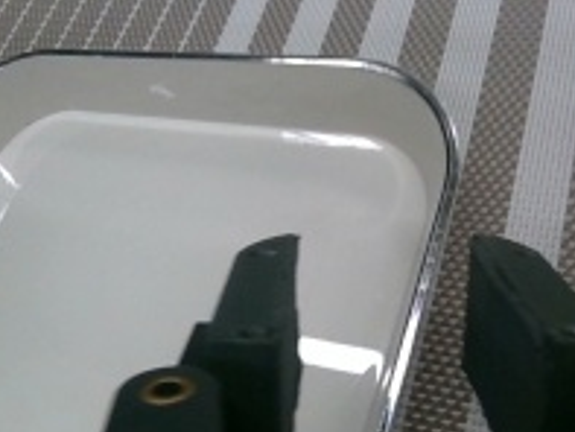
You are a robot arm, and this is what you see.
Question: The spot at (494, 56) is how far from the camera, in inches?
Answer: 5.9 in.

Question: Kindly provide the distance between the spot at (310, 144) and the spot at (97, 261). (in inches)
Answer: 2.4 in.

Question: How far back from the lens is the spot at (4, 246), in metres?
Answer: 0.179 m.

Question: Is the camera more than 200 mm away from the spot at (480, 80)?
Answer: Nope.

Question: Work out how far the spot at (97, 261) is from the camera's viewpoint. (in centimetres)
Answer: 16.4 cm.

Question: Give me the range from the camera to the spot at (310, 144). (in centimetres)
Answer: 15.7 cm.

